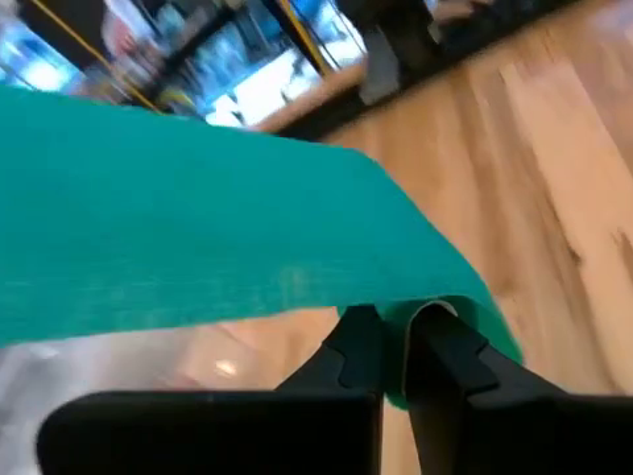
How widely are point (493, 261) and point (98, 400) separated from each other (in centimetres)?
30.2

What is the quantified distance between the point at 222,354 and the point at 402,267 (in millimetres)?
379

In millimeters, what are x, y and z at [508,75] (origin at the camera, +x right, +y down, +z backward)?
(185, -156, -397)

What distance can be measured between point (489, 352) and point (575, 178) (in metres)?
0.281

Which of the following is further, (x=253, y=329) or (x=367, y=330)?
(x=253, y=329)

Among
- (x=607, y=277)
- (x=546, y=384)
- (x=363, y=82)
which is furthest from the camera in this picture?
(x=363, y=82)

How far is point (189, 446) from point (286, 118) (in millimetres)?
597

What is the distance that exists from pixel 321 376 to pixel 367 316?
0.087 feet

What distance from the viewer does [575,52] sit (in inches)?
14.10

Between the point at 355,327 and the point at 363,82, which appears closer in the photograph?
the point at 355,327

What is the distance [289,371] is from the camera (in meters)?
0.369

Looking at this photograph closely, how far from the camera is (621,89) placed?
309 millimetres

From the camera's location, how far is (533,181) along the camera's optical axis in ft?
1.035

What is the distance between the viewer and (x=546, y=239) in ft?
0.928

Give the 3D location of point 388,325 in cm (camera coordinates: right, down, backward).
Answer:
(1.5, 1.8, -8.8)

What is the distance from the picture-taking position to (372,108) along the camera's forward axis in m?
0.523

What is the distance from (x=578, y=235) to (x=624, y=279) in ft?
0.139

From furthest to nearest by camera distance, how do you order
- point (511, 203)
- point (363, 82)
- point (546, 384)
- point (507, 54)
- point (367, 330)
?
point (363, 82) → point (507, 54) → point (511, 203) → point (367, 330) → point (546, 384)

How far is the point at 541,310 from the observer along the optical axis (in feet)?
0.852

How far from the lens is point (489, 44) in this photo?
443 millimetres

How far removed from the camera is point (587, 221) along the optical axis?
0.889 feet

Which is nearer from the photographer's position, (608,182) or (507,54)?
(608,182)

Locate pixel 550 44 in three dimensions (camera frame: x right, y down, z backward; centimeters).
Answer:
(22.0, -18.2, -38.4)
